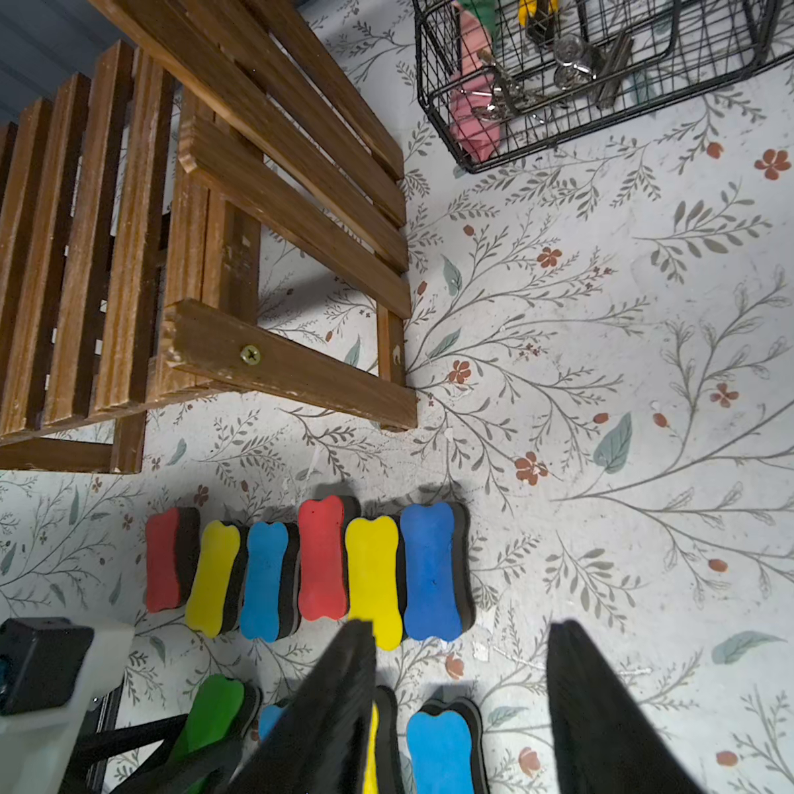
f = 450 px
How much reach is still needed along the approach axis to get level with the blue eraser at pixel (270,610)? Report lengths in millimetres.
141 mm along the approach axis.

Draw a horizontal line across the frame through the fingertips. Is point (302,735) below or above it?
Point (302,735) appears below the fingertips in the frame.

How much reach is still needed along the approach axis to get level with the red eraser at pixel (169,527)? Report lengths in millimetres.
204 mm along the approach axis.

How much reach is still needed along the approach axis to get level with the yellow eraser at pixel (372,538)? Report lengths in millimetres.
147 mm along the approach axis.

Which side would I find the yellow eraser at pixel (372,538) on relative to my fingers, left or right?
From what I can see, left.

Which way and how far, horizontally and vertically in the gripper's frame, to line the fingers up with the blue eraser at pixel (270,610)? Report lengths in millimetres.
Move 131 mm left and 169 mm down.

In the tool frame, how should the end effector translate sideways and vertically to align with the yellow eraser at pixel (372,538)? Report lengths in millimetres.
Move 59 mm left and 114 mm down.

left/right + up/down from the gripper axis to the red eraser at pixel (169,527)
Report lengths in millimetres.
Shift 234 mm left and 159 mm down.

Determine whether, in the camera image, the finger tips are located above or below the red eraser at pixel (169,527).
The finger tips appear below the red eraser at pixel (169,527) in the camera image.

